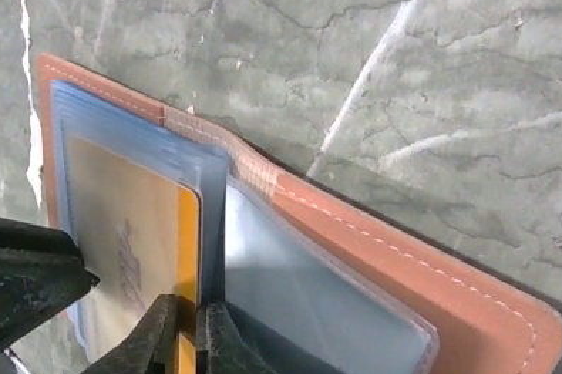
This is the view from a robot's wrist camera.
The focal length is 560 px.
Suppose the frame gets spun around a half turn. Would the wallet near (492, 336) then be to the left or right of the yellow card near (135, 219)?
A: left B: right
A: left
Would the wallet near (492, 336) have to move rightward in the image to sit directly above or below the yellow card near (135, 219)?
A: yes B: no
B: no
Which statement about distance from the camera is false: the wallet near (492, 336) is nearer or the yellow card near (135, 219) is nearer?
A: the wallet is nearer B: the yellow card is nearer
B: the yellow card is nearer
